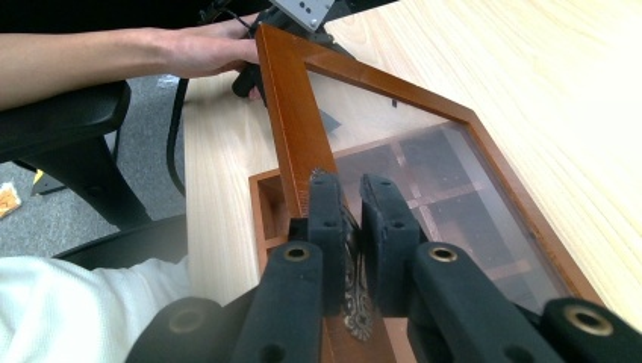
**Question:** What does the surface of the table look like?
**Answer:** It's pale wood with a fine, streaky grain.

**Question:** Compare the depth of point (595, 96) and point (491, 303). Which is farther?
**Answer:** point (595, 96)

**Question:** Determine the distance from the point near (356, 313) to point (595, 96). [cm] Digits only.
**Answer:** 38.8

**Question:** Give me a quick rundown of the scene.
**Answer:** A wooden box with a clear-paneled lid and divided compartments sits on a light wood table, with the black gripper fingers at the lid's edge. A person's arm reaches in from the left toward some dark equipment at the back. There's a black chair and grey carpet off to the left.

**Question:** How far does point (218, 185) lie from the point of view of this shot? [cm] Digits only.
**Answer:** 35.2

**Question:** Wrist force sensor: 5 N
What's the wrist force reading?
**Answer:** 5 N

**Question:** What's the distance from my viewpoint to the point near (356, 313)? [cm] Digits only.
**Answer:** 9.5

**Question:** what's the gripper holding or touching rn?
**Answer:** Ornate metal piece on the lid's edge

